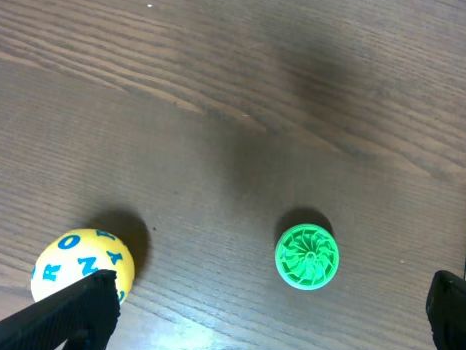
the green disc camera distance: 25.7 cm
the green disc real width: 5.0 cm
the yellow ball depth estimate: 21.9 cm
